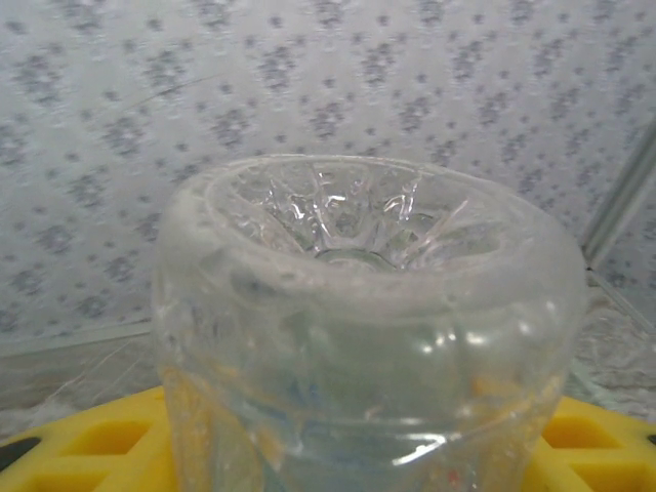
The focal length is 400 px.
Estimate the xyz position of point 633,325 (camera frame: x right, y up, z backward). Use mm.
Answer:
(490, -128, -648)

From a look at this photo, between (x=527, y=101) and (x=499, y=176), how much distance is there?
4.71 inches

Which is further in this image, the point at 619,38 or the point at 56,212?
the point at 619,38

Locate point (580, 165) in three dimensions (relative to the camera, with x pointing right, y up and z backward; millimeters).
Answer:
(410, 134, -659)

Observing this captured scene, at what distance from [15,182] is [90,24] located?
7.93 inches

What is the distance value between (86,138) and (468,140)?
480mm

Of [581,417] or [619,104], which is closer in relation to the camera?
[581,417]

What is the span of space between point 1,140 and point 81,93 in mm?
100

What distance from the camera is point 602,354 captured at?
604mm

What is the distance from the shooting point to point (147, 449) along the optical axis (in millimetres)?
61

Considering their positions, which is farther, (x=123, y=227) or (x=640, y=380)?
(x=640, y=380)

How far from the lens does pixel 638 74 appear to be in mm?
567

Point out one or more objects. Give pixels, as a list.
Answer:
- clear plastic bottle (358,328)

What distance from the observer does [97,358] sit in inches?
22.20

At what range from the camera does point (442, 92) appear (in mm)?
507

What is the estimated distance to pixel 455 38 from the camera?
0.465 m

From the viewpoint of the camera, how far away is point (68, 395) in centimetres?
52.1

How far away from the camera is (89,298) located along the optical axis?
573mm
